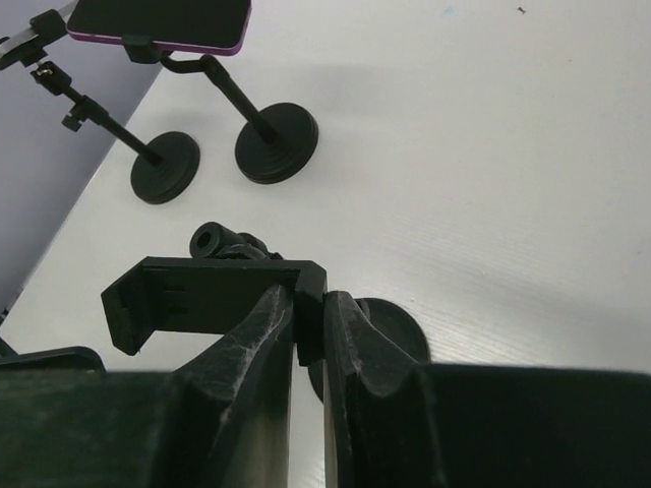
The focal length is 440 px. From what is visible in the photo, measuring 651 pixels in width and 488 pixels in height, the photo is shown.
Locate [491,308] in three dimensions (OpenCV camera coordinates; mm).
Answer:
(145, 56, 386)

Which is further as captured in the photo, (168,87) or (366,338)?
(168,87)

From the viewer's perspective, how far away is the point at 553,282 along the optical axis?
0.374 m

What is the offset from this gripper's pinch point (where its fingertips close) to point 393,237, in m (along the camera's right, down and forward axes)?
(0.074, -0.024, 0.298)

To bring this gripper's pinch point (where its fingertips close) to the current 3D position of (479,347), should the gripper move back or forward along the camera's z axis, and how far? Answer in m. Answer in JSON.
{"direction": "forward", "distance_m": 0.228}

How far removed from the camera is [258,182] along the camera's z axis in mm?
545

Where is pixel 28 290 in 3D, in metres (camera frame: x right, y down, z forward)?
(-0.447, 0.070, 0.647)

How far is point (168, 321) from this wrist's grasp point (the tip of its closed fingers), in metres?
0.059

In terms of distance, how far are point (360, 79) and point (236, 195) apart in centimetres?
21.2

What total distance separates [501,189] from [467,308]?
0.398ft

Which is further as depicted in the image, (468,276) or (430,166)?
(430,166)

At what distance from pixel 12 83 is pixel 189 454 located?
0.756 m

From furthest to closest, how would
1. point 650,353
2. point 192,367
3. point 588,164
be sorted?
point 588,164
point 650,353
point 192,367

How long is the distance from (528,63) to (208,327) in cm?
45.2

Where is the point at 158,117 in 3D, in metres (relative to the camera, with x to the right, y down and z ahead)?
(-0.262, -0.199, 0.680)

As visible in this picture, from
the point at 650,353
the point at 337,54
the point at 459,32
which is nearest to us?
the point at 650,353

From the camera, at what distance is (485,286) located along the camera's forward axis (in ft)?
1.295

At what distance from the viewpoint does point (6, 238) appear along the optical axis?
2.157 ft

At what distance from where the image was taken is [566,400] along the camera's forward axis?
0.108ft

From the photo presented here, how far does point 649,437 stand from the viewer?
3.1 centimetres

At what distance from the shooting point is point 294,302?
142mm

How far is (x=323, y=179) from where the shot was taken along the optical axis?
508 millimetres

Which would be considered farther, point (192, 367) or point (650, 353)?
point (650, 353)

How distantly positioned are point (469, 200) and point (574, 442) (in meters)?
0.422

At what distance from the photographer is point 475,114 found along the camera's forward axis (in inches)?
18.29

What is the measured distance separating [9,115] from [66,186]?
0.135 m

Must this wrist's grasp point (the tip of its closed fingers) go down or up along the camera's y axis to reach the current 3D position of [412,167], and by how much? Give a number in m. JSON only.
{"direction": "up", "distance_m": 0.100}
